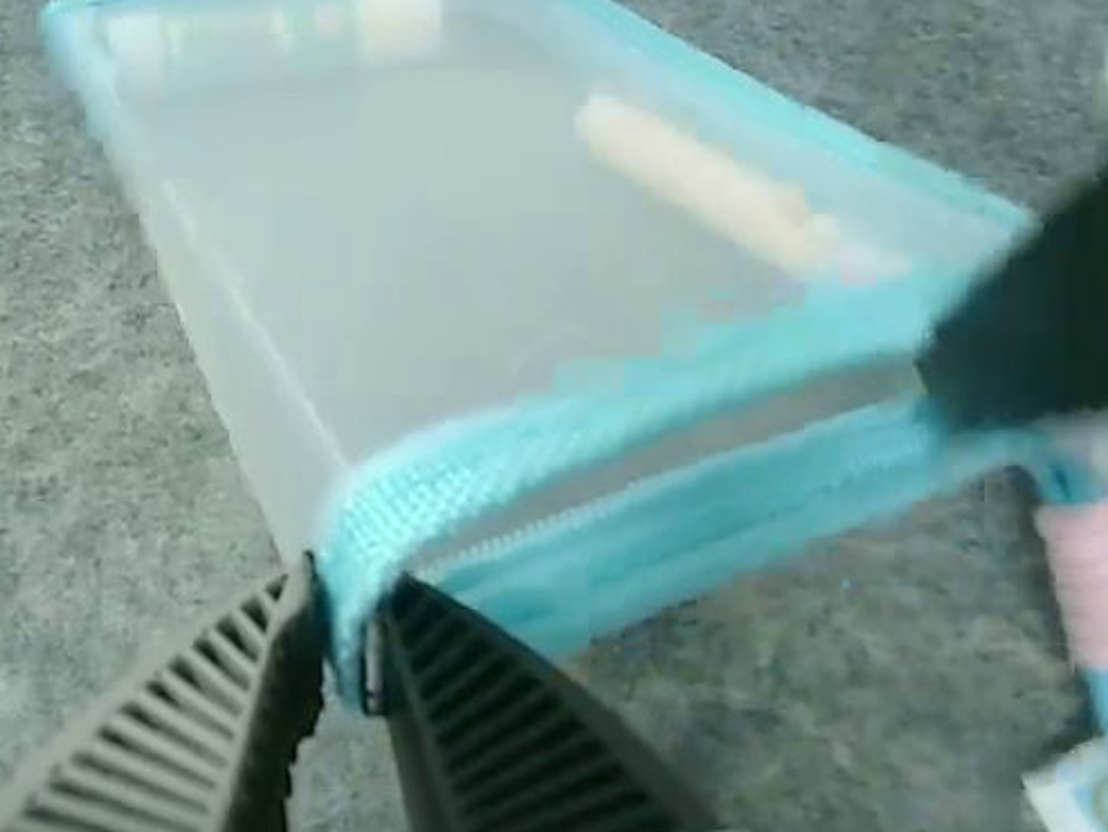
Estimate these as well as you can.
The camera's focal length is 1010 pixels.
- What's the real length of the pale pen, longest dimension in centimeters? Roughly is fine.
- Roughly 6 centimetres
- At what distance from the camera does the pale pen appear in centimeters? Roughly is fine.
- Roughly 22 centimetres
